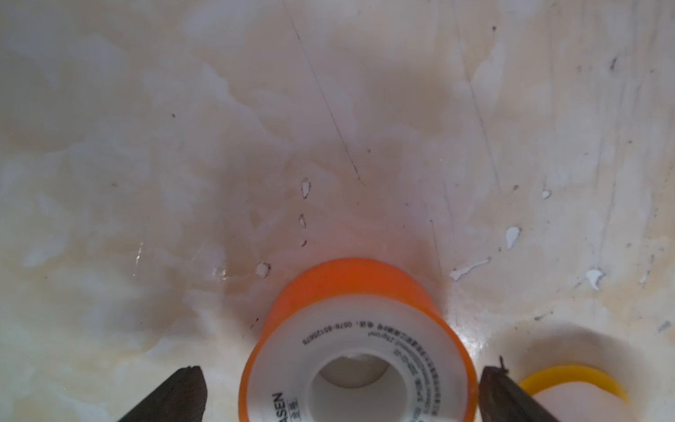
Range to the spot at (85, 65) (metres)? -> 0.090
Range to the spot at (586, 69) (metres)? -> 0.095
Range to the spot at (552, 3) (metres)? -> 0.091
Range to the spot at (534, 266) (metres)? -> 0.107
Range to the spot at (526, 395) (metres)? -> 0.079
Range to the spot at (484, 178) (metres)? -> 0.100
